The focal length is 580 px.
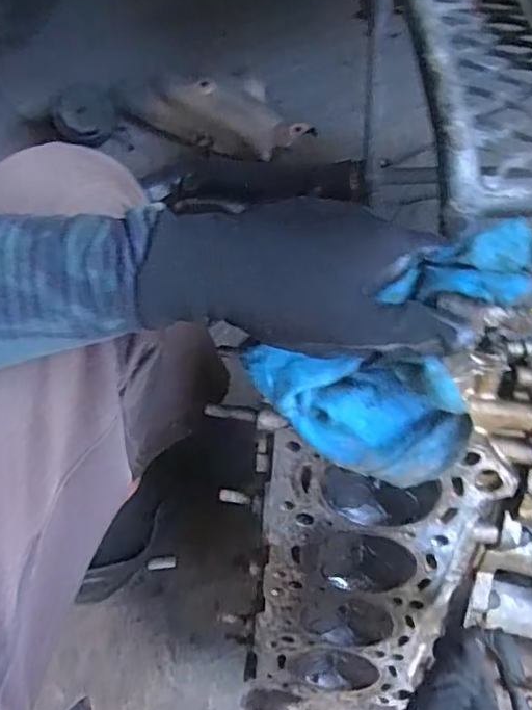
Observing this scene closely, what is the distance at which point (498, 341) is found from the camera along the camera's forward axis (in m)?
0.330

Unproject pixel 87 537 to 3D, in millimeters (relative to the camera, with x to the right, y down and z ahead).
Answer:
(-119, 122, 429)

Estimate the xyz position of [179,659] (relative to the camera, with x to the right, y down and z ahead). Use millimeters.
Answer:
(-88, 323, 680)

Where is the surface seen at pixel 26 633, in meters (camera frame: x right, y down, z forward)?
(-0.145, 0.169, 0.397)

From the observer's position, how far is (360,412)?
1.100 feet

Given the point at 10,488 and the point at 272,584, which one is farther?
the point at 272,584

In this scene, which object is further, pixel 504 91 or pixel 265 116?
pixel 265 116

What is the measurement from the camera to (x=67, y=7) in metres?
1.353

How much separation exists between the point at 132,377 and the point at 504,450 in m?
0.252

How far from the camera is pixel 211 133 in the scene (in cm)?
102.9

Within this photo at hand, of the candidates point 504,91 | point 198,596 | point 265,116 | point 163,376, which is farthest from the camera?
point 265,116

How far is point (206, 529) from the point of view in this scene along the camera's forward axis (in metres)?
0.730

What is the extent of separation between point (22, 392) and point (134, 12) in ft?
4.573

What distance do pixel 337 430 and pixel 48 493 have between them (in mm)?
183

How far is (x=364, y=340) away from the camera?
27.5 centimetres

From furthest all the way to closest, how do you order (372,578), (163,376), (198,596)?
(198,596) > (163,376) > (372,578)

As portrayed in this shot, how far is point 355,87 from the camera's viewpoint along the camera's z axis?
1.097m

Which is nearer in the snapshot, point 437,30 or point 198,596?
point 437,30

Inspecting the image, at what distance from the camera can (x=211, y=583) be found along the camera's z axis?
27.94 inches

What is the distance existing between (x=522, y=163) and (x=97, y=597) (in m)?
0.635

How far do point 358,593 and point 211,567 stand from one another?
0.959 ft

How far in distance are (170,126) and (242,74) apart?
176 mm

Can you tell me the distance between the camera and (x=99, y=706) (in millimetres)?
667
